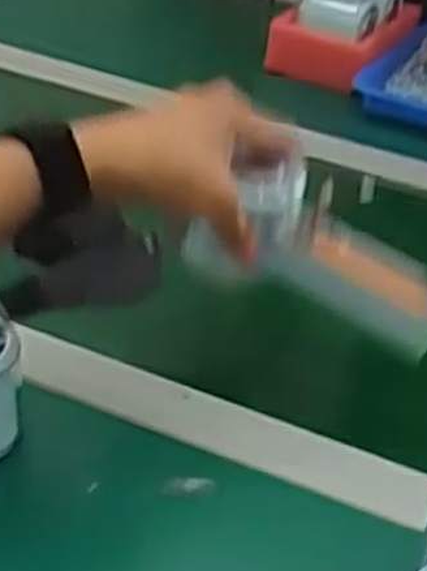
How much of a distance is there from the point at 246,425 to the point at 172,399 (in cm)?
4.3

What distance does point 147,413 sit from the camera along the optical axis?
0.512m

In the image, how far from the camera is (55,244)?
1.324ft

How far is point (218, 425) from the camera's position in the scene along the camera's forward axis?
506 millimetres

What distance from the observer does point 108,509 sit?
442mm

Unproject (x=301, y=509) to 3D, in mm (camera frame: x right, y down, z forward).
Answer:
(42, 106, 449)

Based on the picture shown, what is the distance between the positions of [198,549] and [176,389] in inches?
4.47

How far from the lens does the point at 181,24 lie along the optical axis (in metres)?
1.099

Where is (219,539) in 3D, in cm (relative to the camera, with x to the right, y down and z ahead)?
(0.3, 11.6, 43.0)

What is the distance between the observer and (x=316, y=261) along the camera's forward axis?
19.90 inches

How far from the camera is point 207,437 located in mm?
506

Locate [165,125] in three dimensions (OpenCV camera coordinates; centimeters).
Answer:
(-2.3, -7.3, 47.2)

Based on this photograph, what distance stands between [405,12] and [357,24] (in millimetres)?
85

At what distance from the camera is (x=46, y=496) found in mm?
447

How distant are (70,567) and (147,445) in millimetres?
86

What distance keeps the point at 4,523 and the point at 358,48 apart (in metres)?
0.590

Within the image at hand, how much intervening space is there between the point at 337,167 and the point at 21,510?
43.8cm

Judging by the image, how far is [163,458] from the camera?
473 millimetres
